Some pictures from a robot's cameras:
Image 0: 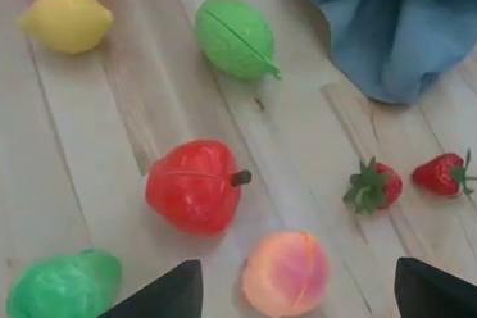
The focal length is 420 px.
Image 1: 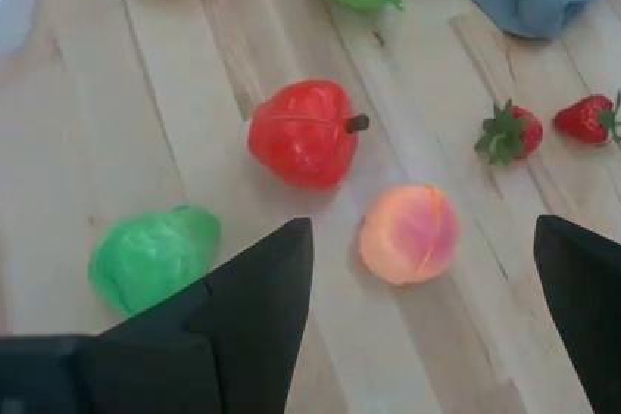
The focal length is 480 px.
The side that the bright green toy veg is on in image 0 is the left.
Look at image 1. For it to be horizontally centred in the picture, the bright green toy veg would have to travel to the right.
